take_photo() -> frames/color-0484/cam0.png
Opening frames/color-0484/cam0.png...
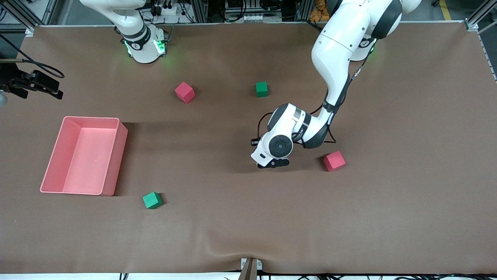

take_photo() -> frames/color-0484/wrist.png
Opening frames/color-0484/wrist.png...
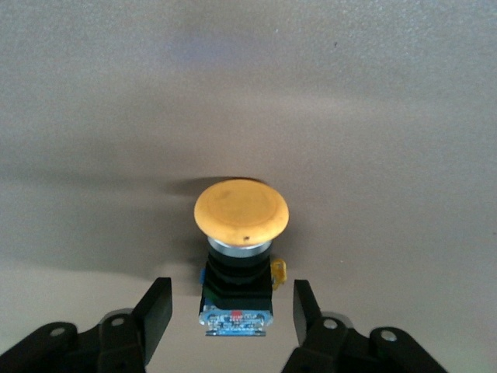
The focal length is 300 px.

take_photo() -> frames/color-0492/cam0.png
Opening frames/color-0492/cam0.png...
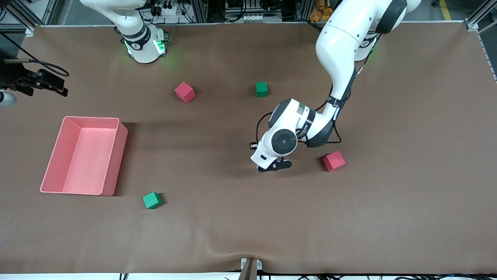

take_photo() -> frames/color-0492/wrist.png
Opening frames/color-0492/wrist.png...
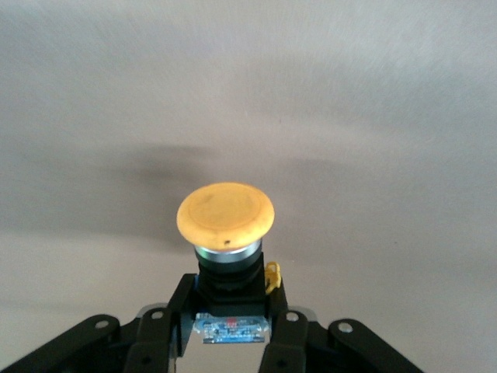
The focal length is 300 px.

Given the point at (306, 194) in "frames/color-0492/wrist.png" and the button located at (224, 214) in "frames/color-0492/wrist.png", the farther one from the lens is the point at (306, 194) in "frames/color-0492/wrist.png".
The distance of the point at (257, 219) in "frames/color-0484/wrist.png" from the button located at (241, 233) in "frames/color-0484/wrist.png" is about 9mm.
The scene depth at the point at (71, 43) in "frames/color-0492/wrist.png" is 166mm.
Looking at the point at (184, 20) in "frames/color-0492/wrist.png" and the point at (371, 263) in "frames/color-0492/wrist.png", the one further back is the point at (371, 263) in "frames/color-0492/wrist.png".
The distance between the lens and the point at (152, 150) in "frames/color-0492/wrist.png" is 195mm.
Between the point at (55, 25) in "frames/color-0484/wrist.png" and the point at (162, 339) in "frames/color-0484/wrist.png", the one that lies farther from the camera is the point at (162, 339) in "frames/color-0484/wrist.png".
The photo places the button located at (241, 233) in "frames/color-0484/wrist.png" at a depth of 116mm.
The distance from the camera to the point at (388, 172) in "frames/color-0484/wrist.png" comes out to 140mm.
